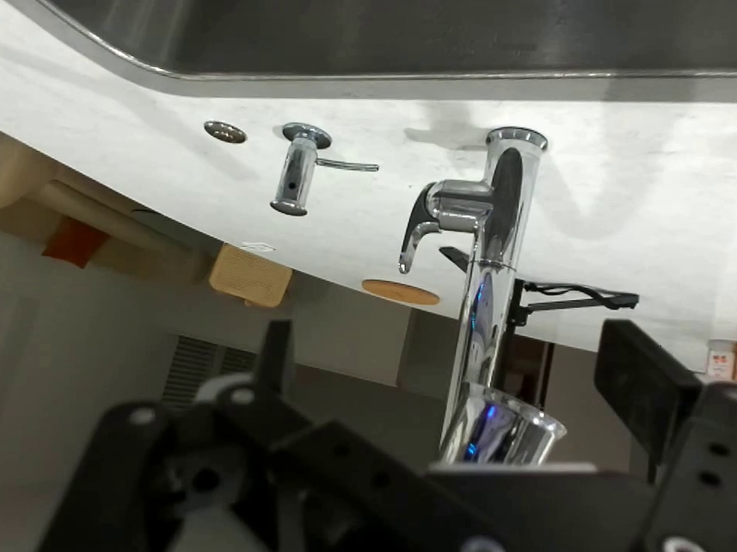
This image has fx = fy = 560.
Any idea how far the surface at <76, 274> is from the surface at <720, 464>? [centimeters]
569.4
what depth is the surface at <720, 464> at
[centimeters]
9.1
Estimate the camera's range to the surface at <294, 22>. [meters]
0.497
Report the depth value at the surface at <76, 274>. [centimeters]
507.5
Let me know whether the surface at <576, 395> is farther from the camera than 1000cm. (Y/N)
N.
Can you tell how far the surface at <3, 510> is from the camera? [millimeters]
4248
